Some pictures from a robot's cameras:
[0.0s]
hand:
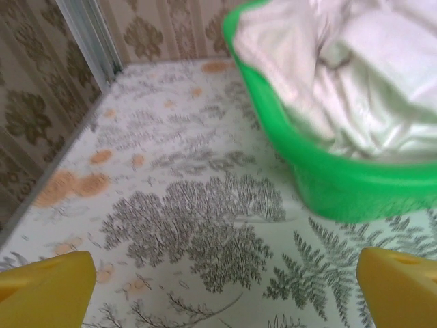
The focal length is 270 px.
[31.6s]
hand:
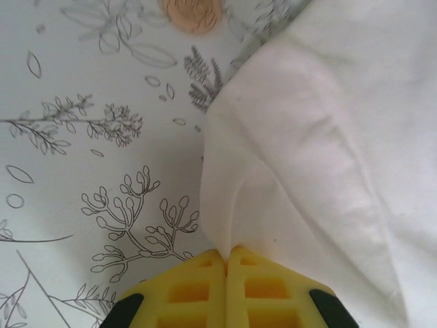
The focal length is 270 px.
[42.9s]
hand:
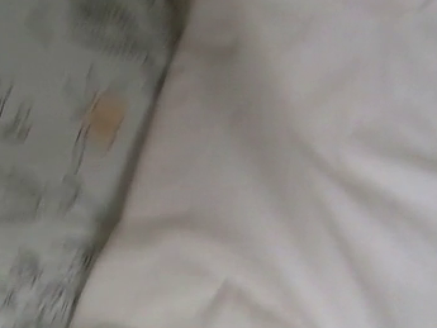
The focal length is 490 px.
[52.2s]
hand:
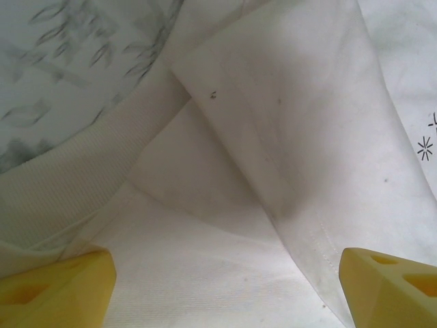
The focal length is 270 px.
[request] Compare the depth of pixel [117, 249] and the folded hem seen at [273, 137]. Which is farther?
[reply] folded hem seen at [273, 137]
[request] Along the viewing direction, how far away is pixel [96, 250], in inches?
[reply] 4
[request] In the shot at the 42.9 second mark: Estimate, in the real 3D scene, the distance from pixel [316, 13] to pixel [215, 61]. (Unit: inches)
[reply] 2
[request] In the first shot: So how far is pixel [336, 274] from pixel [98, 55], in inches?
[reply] 18
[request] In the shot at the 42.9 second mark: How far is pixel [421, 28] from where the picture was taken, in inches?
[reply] 9
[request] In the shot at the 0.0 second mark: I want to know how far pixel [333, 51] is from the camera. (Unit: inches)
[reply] 7
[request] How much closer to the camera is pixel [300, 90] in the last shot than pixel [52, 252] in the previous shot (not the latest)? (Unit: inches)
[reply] 1
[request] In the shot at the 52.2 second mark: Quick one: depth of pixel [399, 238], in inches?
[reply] 7
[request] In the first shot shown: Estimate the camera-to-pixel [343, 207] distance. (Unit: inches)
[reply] 7
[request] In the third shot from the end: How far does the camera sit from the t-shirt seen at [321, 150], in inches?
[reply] 5
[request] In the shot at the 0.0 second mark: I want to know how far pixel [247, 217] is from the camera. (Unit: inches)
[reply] 9
